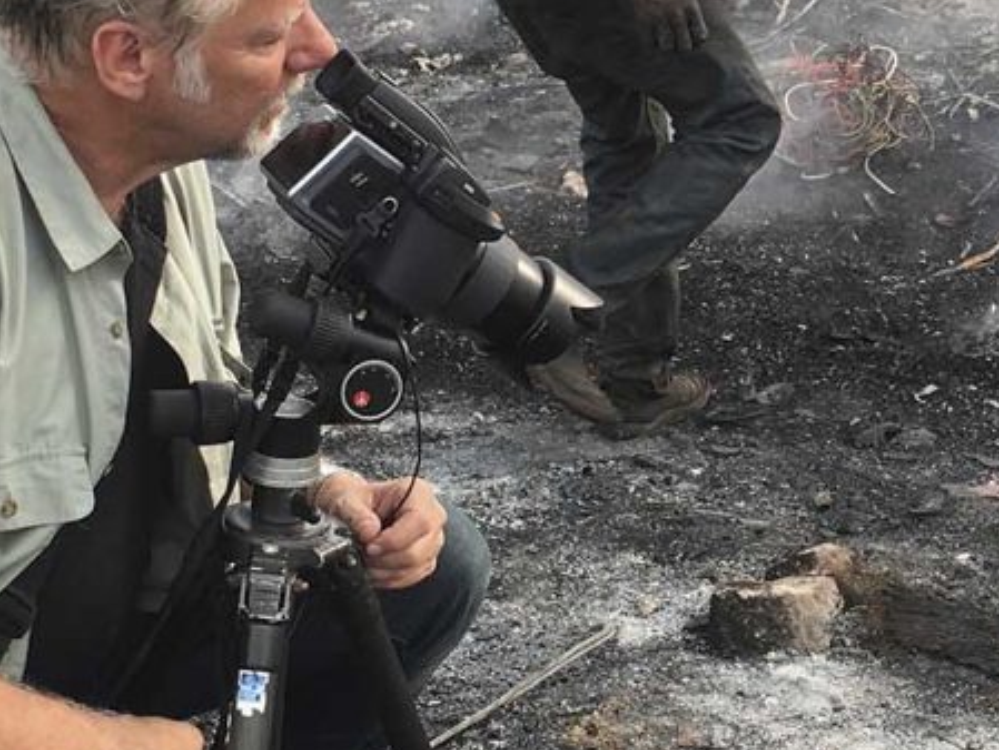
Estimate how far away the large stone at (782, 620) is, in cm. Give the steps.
Edges: (706, 619), (842, 610)
Actual size ≈ 29.3 cm
Size in pixels = sqrt((842 - 706)^2 + (619 - 610)^2) = 136 px
Focal length ≈ 1750 px
Distance = focal length * actual size / size in pixels = 1750 * 29.3 / 136 = 377.0 cm
